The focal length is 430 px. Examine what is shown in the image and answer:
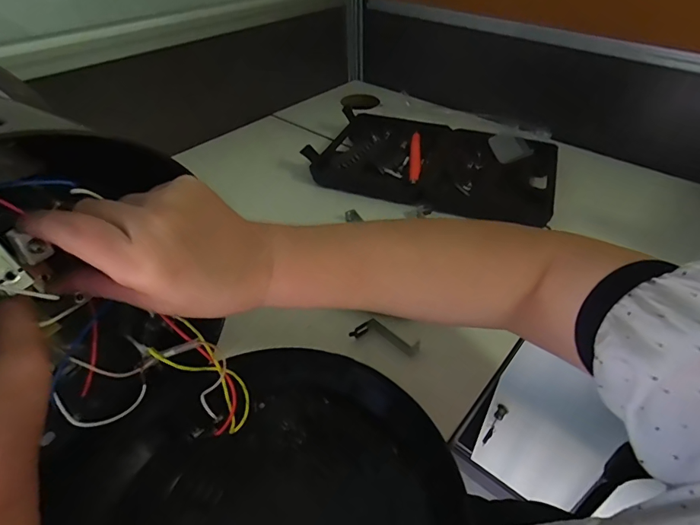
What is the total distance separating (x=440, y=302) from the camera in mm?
289

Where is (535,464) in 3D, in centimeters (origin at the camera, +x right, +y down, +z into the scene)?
(38.4, 41.8, 86.5)

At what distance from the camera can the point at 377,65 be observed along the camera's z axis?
915 millimetres

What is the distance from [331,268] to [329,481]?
173 millimetres

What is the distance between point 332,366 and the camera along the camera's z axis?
354 mm

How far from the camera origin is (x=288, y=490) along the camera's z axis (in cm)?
31.7

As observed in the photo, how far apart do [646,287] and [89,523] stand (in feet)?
1.238

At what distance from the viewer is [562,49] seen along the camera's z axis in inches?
25.07

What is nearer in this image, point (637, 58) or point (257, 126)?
point (637, 58)

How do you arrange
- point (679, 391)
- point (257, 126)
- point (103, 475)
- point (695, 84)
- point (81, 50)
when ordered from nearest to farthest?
point (679, 391), point (103, 475), point (695, 84), point (81, 50), point (257, 126)

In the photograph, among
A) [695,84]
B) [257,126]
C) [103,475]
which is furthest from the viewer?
[257,126]

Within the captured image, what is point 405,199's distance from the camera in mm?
587

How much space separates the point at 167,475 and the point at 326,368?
0.137m

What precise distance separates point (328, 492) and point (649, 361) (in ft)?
0.771

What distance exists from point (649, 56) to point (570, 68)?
0.388 feet

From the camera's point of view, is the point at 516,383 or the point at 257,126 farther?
the point at 257,126

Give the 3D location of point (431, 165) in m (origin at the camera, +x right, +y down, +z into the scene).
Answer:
(0.124, -0.146, 0.637)

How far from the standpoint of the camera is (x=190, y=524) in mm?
302

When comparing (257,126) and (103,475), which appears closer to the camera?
(103,475)

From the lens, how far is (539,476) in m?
0.868

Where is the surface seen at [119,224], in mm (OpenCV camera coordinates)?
(-113, -18, 213)

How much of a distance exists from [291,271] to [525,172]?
492 mm

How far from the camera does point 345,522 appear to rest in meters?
0.307
